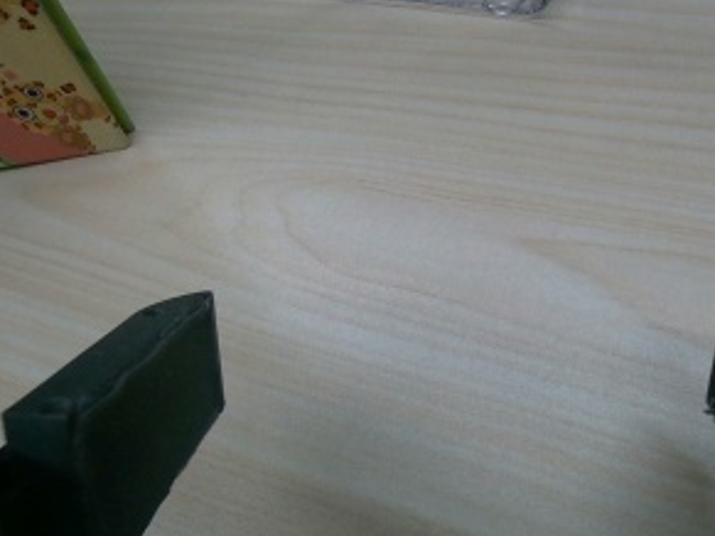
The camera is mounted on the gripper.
### Compare the depth of pixel 620,436 and pixel 124,325. Which is farther?
[1] pixel 124,325
[2] pixel 620,436
2

### How much further from the lens than pixel 330,424 is pixel 288,55?
[1] 3.3 inches
[2] 6.9 inches
1

### How far away does pixel 158,249 sit from the point where this was shot?
[1] 6.3 inches
[2] 9.4 inches
[3] 14.0 inches
[4] 4.2 inches
1

### Looking at this photo, what's the depth of pixel 487,443?
[1] 2.9 inches
[2] 6.6 inches
[3] 4.4 inches
3

